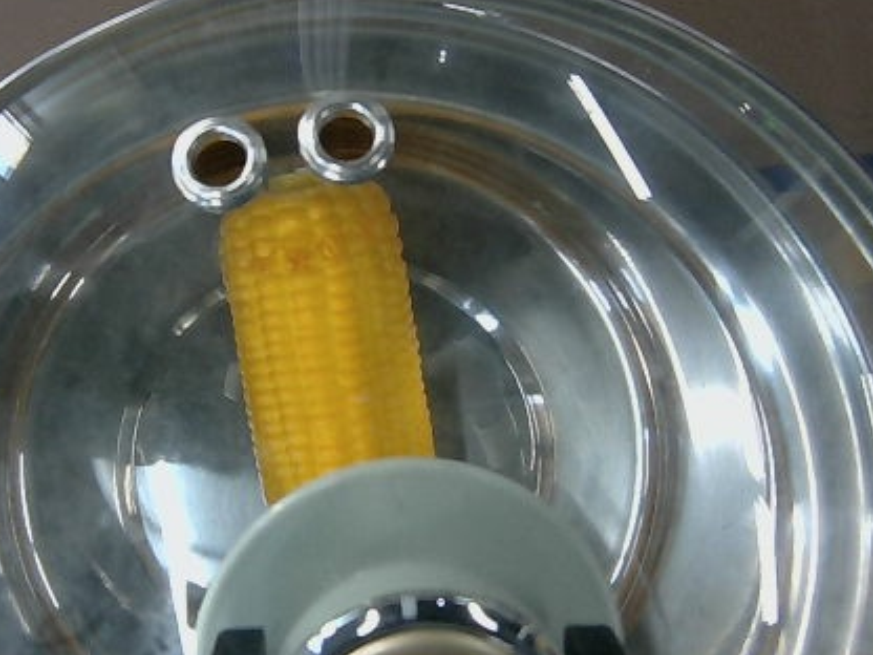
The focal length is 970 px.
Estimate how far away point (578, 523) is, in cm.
28.1
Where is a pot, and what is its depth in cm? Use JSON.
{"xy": [687, 330], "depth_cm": 24.4}
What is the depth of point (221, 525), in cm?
28.0
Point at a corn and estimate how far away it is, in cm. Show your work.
Pixel: (309, 252)
Endpoints: (238, 345), (409, 315)
Size in pixels = sqrt((409 - 238)^2 + (345 - 315)^2) = 174 px
Physical size: about 4.4 cm
Depth = focal length * physical size / size in pixels = 970 * 4.4 / 174 = 24.5 cm
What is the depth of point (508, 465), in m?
0.291
